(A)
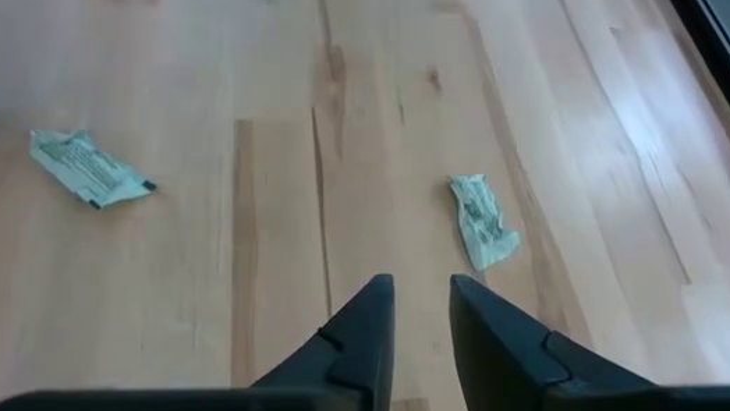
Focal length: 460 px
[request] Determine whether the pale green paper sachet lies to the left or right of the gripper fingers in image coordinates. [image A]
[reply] right
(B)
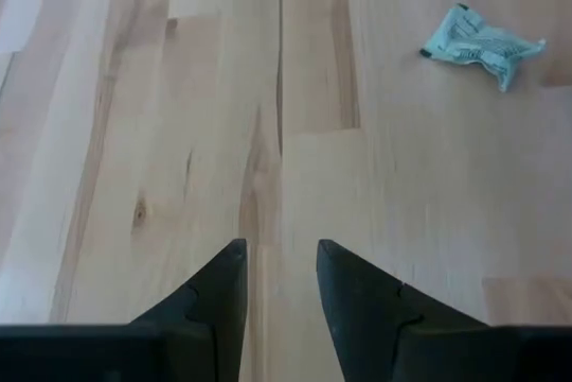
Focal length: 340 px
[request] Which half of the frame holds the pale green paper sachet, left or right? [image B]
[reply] right
